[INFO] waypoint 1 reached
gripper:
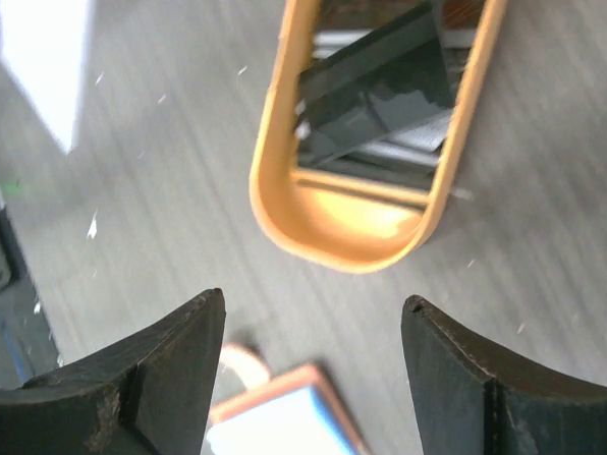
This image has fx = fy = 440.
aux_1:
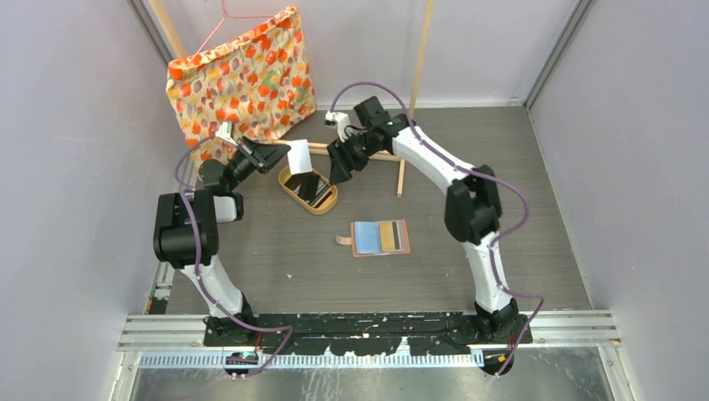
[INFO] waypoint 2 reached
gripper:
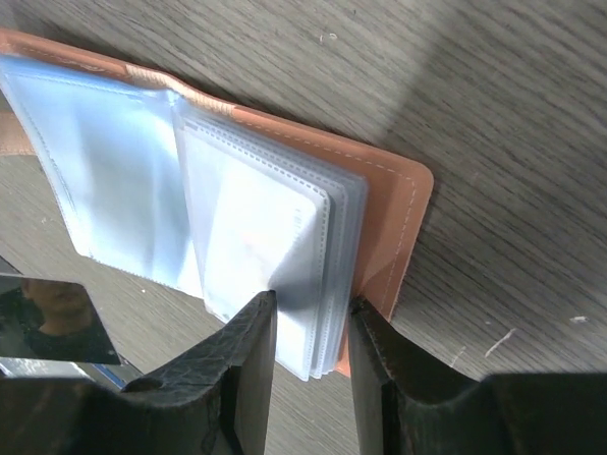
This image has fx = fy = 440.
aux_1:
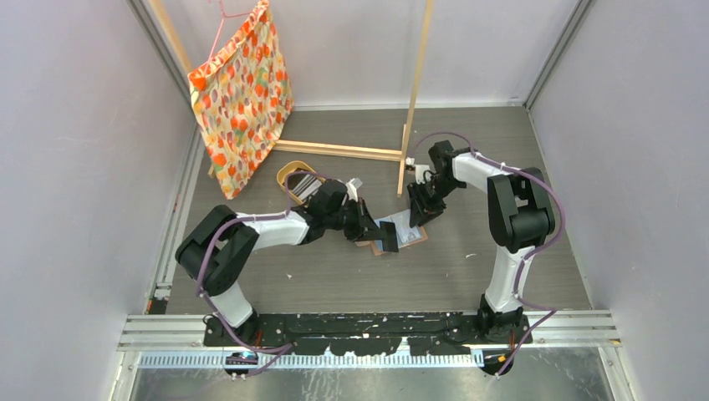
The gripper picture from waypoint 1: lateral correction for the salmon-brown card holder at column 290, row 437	left
